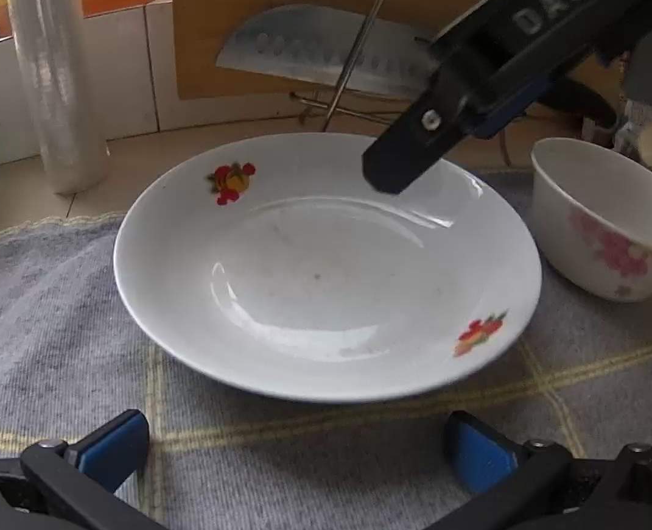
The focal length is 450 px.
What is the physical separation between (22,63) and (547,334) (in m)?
0.334

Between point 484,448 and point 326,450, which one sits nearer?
point 484,448

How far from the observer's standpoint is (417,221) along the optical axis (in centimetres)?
23.5

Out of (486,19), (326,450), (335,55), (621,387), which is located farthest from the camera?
(335,55)

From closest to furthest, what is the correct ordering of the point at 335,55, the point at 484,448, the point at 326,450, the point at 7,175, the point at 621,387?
the point at 484,448 → the point at 326,450 → the point at 621,387 → the point at 335,55 → the point at 7,175

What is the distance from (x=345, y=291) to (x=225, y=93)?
0.147 metres

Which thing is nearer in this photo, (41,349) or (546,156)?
(41,349)

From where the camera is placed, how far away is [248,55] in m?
0.246

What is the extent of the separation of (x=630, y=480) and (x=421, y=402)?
3.67 inches

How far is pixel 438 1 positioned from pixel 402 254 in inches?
7.08

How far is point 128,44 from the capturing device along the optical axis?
0.296 metres

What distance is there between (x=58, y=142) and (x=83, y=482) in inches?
10.01

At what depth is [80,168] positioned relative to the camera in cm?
26.7

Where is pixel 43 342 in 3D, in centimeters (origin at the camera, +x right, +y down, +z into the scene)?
(-12.2, 3.1, 16.6)

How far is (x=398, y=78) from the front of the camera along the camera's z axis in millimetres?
272

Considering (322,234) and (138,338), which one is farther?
(322,234)

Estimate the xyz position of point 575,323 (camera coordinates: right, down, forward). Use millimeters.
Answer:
(124, 26, 198)

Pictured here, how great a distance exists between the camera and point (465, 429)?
12.5 cm

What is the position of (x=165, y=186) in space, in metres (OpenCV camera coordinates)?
(-0.079, -0.040, 0.214)

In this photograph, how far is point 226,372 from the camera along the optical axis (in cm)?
13.2

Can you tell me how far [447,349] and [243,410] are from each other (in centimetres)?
7.9

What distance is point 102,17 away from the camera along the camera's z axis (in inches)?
10.86

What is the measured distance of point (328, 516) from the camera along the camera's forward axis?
0.126 m
